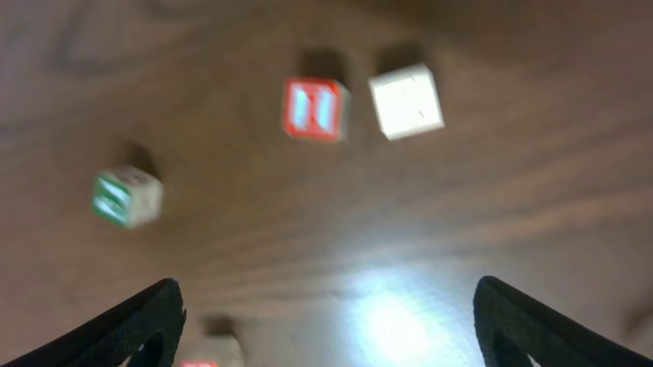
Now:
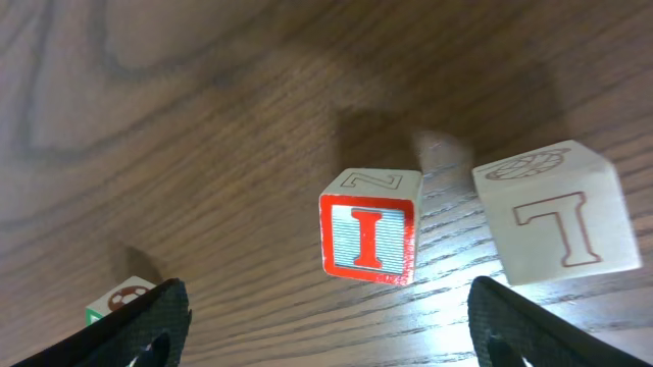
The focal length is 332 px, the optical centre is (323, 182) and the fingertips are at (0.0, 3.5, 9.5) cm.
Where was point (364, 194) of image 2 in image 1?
[314, 82]
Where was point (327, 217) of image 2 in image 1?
[292, 96]
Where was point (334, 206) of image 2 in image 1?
[296, 90]
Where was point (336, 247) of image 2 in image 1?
[295, 116]
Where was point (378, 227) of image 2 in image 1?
[320, 104]
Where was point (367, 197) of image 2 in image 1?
[316, 84]
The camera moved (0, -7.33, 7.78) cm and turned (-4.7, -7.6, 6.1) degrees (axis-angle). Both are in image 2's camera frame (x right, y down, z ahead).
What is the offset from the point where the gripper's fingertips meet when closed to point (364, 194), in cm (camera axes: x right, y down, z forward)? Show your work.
Match in image 1: (314, 82)
Lens distortion: small
Corrected for the turn = (314, 82) rotated by (4.7, 7.6, -6.1) degrees = (346, 50)
Parallax in y = 50 - 194 = -144 px
Pixels from centre = 50 - 182 = -132 px
Depth = (focal length * move down - pixels from centre * move ahead) / parallax = (332 * (-7.33) - (-132) * 7.78) / (-144) = (-2433.56 - (-1026.96)) / (-144) = -1406.6 / (-144) = 9.8 cm
Right of the camera = (x - centre x) * depth / focal length = (364 - 323) * 9.8 / 332 = 1.2 cm
Down from the camera = (y - centre y) * depth / focal length = (194 - 182) * 9.8 / 332 = 0.4 cm
From the fingertips = (right, down, depth) - fingertips = (1.2, 0.4, 9.8) - (0.0, 3.5, 9.5) = (1.2, -3.1, 0.3) cm
If I closed now, would that point be between the fingertips? no
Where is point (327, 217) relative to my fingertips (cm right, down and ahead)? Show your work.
Match in image 1: (292, 96)
Lens distortion: small
Corrected for the turn = (292, 96) rotated by (4.7, 7.6, -6.1) degrees = (325, 68)
Parallax in y = 68 - 217 = -149 px
Pixels from centre = 68 - 182 = -114 px
Depth = (focal length * move down - pixels from centre * move ahead) / parallax = (332 * (-7.33) - (-114) * 7.78) / (-149) = (-2433.56 - (-886.92)) / (-149) = -1546.64 / (-149) = 10.4 cm
Right of the camera = (x - centre x) * depth / focal length = (327 - 323) * 10.4 / 332 = 0.1 cm
Down from the camera = (y - centre y) * depth / focal length = (217 - 182) * 10.4 / 332 = 1.1 cm
From the fingertips = (right, down, depth) - fingertips = (0.1, 1.1, 10.4) - (0.0, 3.5, 9.5) = (0.1, -2.4, 0.9) cm
If I closed now, would that point be between the fingertips? no
